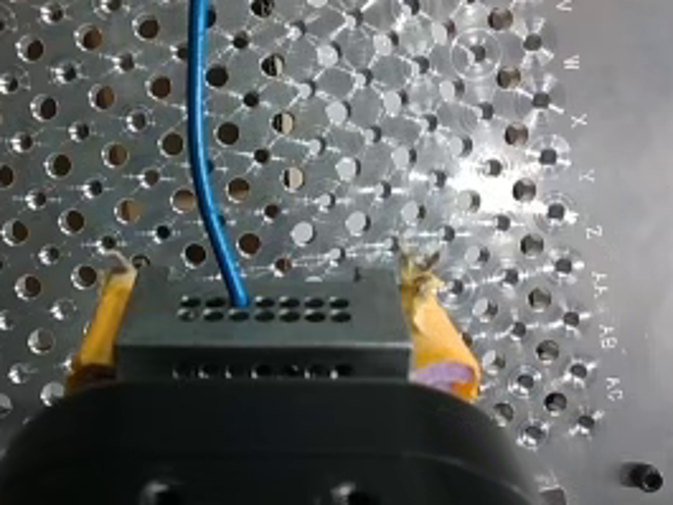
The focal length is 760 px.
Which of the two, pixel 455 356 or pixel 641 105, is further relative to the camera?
pixel 641 105

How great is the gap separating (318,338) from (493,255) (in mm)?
202

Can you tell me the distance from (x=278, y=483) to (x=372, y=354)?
0.035 meters

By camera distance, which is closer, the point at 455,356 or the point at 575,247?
the point at 455,356

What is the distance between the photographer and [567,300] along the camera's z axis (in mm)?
304

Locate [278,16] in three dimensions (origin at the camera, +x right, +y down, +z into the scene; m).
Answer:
(-0.021, -0.085, 0.278)

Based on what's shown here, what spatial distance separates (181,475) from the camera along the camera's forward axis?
0.074 meters

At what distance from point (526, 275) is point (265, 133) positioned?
0.114 m

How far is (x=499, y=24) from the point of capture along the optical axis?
290 mm

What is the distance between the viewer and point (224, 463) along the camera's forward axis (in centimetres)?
7.6

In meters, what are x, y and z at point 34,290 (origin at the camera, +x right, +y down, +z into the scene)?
(-0.115, 0.014, 0.283)

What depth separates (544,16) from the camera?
0.291 meters

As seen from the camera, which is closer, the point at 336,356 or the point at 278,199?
the point at 336,356

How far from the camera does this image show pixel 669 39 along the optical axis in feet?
0.978

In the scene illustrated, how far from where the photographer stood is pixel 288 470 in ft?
0.250

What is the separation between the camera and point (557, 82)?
294mm

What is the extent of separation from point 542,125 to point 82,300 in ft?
0.605
